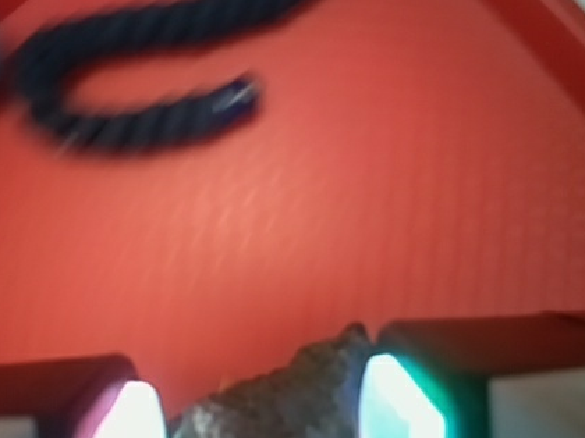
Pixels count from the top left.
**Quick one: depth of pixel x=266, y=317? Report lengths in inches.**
6.5 inches.

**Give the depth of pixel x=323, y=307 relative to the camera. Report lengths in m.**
That's 0.166 metres.

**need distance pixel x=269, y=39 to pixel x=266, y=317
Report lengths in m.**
Roughly 0.104 metres.

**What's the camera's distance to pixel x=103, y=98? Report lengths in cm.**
About 17.0 centimetres.

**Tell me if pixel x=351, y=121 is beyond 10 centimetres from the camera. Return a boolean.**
true

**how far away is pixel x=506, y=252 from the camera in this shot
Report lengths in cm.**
Somewhere near 17.0 centimetres.

